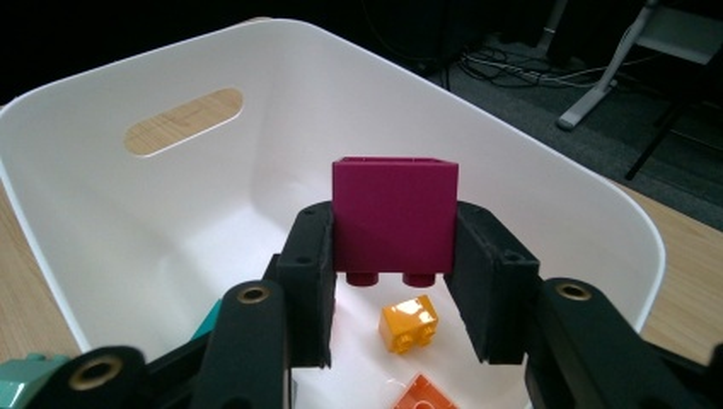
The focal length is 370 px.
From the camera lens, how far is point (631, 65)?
5.694 feet

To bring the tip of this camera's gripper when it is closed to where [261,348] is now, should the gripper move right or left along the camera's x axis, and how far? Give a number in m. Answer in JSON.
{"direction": "left", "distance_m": 0.024}

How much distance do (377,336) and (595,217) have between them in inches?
6.17

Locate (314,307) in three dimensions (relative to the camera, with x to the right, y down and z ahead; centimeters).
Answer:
(-0.9, 2.0, 7.2)

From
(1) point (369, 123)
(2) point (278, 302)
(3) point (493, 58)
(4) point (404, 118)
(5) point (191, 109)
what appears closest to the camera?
(2) point (278, 302)

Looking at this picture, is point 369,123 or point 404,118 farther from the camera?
point 369,123

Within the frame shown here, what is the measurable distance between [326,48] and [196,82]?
3.38 inches

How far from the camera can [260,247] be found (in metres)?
0.298

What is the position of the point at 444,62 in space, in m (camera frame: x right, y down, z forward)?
(0.389, -0.665, 1.728)

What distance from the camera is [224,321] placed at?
6.0 cm

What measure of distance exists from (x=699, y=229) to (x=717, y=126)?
1.805 metres

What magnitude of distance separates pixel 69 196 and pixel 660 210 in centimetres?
47.1

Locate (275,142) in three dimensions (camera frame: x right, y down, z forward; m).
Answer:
(-0.069, -0.050, 0.301)

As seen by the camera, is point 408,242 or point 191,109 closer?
point 408,242

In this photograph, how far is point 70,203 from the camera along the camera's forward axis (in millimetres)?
197

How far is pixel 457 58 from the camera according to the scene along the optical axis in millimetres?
1828

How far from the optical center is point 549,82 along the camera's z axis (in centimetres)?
176.7

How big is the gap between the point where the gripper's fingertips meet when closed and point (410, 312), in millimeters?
135

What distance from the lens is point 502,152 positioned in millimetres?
184

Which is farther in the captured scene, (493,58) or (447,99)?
(493,58)

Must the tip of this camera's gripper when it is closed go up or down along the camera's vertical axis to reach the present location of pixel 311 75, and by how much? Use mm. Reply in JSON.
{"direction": "up", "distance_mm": 97}

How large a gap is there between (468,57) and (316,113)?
1.821m

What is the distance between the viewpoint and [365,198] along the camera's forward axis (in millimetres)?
94

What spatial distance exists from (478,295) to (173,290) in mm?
255

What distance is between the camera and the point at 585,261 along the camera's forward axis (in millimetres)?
171

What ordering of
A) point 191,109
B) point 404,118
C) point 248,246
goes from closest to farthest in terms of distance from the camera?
point 404,118, point 248,246, point 191,109

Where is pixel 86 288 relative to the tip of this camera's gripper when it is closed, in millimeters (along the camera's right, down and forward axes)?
(-113, 26, 28)
